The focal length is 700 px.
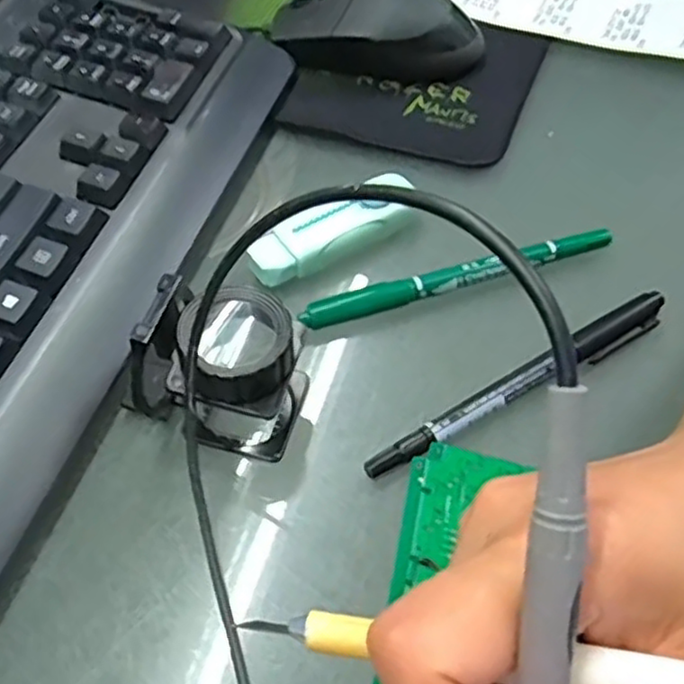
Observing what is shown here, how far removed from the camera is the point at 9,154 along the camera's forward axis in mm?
310

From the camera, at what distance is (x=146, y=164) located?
12.60 inches

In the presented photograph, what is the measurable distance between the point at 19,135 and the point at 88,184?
0.049 m

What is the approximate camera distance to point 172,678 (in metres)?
0.212

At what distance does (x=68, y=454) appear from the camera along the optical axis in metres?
0.252

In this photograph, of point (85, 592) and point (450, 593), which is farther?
point (85, 592)

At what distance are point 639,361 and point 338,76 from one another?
0.222m

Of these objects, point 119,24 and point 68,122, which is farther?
point 119,24

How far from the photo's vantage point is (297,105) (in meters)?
0.383

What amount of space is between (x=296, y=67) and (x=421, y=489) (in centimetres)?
26.0

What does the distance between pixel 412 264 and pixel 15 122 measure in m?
0.193

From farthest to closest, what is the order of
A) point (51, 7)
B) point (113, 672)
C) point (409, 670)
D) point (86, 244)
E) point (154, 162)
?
1. point (51, 7)
2. point (154, 162)
3. point (86, 244)
4. point (113, 672)
5. point (409, 670)

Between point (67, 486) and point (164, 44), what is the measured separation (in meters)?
0.231

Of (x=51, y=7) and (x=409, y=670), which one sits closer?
(x=409, y=670)

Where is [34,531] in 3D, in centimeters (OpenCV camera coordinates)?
(-11.0, 6.8, 23.8)

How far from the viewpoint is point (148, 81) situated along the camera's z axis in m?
0.342

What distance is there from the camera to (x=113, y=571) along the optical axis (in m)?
0.234

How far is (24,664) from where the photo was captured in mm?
215

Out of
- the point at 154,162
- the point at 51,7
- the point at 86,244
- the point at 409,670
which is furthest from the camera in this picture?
the point at 51,7

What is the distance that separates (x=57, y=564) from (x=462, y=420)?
0.506 feet

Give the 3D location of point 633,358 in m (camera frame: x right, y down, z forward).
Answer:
(0.115, 0.008, 0.289)

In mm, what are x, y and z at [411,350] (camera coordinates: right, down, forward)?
(28, 4, 294)

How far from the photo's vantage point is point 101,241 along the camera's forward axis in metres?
0.296
